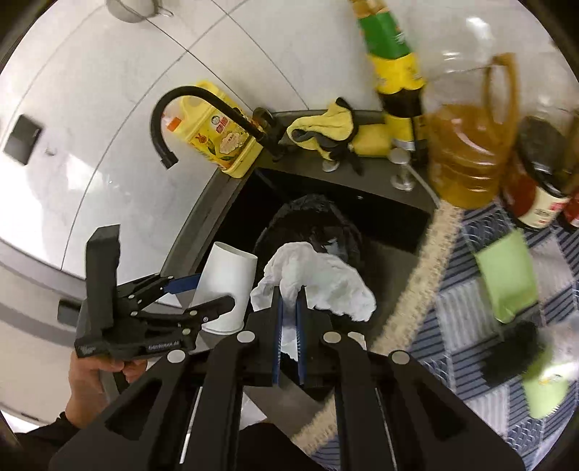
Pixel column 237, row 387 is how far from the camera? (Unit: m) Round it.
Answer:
The z-distance from the camera to pixel column 237, row 387 is 0.06 m.
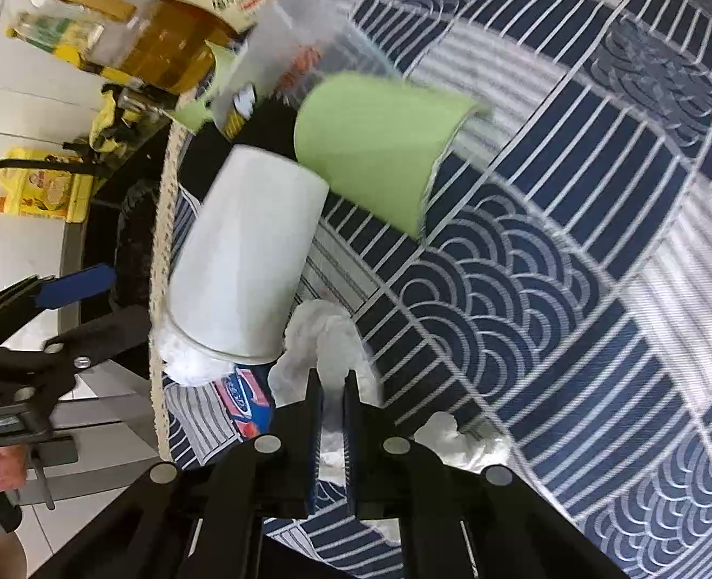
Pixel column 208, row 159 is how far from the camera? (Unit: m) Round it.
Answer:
The z-distance from the camera to pixel column 208, row 159 is 0.16 m.
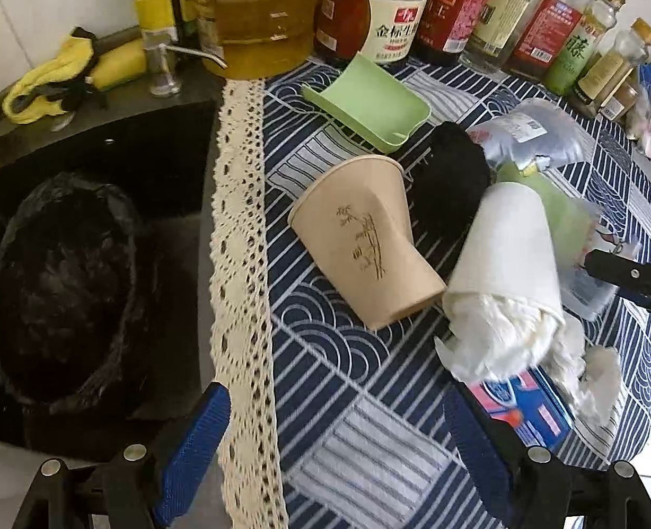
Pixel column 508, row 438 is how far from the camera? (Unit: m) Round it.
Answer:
The z-distance from the camera to pixel column 508, row 438 is 0.07 m.
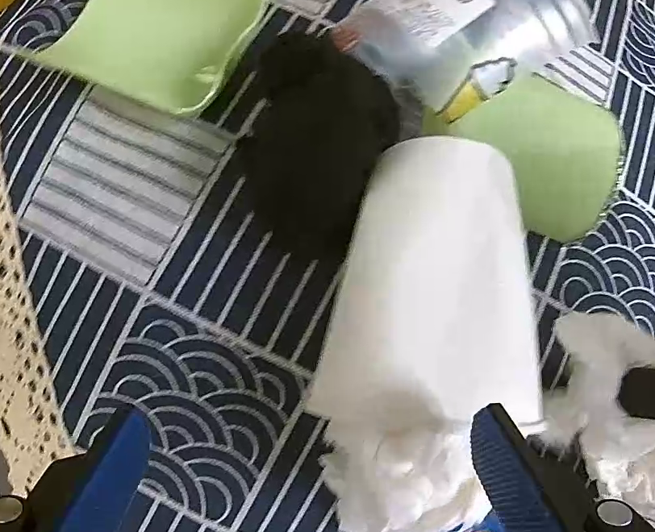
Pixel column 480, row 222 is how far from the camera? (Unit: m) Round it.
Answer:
The z-distance from the camera to pixel column 480, row 222 is 0.15 m.
